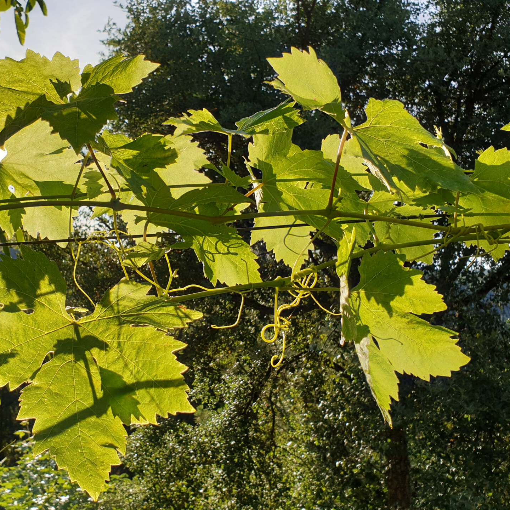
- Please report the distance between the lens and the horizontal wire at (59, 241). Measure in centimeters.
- ~58.0 cm.
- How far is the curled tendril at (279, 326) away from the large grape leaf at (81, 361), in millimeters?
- ~173 mm.
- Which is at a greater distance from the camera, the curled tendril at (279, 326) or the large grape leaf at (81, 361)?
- The curled tendril.
